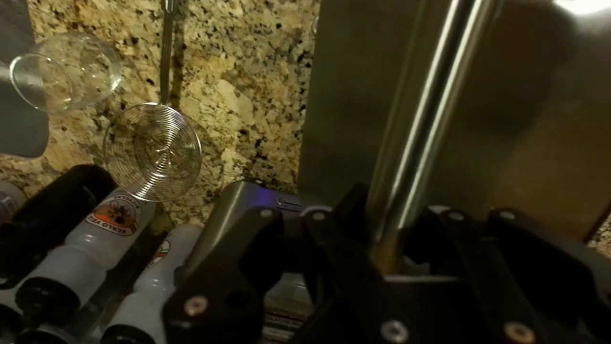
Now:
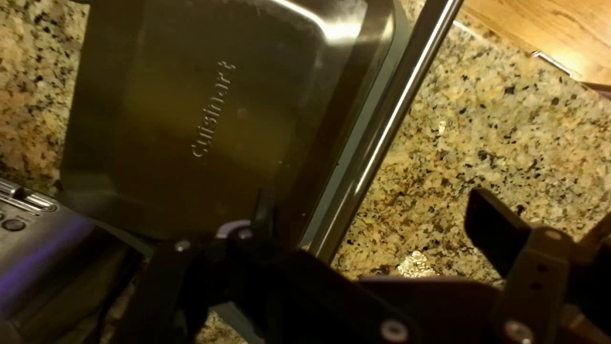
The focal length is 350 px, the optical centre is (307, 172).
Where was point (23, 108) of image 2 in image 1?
[290, 134]
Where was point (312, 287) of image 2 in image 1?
on the gripper
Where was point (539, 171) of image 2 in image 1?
out of view
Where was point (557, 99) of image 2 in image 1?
out of view
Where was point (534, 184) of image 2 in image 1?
out of view
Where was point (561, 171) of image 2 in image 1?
out of view
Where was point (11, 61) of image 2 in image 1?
[278, 98]
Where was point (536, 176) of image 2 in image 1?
out of view
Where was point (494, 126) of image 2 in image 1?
out of view
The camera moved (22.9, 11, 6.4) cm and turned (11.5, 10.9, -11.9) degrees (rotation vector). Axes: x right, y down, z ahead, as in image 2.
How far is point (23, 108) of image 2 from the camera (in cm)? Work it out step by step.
Match in image 1: (290, 134)
Lens distortion: small
Corrected for the turn = (290, 134) rotated by (-11.5, -10.9, 11.9) degrees = (223, 194)
Disparity in x = 223 - 23 = 200 px
Pixels from centre = 223 - 307 = -84 px
Depth = (focal length * move right - pixels from centre * move ahead) / disparity = (350 * 22.9 - (-84) * 6.4) / 200 = (8015 - (-537.6)) / 200 = 8552.6 / 200 = 42.8 cm
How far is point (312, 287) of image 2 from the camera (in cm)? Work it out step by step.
Match in image 1: it moves with the camera, so can't triangulate
Depth by eye ≈ 8.5 cm
